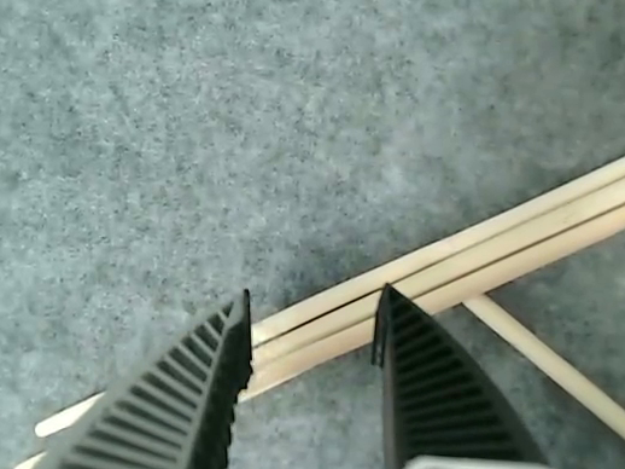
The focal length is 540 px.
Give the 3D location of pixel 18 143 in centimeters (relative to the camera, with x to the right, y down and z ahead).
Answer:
(-8.7, -2.7, 16.1)

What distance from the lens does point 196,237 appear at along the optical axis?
15.6 centimetres

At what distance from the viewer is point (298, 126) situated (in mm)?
157

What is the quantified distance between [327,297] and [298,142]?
0.04 m

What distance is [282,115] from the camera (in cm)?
15.7

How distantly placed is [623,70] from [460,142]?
49 millimetres

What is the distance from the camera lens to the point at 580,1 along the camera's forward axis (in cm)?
15.5

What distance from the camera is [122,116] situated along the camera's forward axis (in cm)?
16.0

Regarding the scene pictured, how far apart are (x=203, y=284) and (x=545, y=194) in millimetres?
99

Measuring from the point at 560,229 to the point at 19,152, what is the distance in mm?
154

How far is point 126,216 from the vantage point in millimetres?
158

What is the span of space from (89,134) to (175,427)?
0.336 ft

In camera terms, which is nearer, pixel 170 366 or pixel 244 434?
pixel 170 366

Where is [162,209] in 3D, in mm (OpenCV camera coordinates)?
(-43, -7, 157)

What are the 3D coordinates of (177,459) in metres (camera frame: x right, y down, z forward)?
(-0.021, 0.035, 0.083)

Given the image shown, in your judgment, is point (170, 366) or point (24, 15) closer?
point (170, 366)

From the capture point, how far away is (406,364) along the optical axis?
0.342 feet

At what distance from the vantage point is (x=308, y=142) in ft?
0.51

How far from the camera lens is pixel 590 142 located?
0.15 meters

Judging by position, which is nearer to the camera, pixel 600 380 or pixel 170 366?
pixel 170 366

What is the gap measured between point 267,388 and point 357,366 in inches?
1.01
